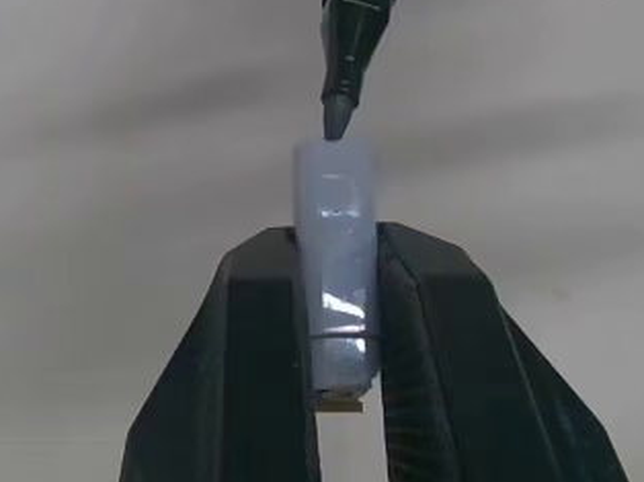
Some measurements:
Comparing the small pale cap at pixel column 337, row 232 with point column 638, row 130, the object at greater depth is point column 638, row 130.
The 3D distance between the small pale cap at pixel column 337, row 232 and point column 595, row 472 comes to 4.0 cm.
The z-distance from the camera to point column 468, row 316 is 7.6 cm.
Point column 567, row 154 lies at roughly 21.9 cm from the camera.
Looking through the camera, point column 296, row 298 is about 8.0 cm away.
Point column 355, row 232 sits 9.5 cm from the camera.
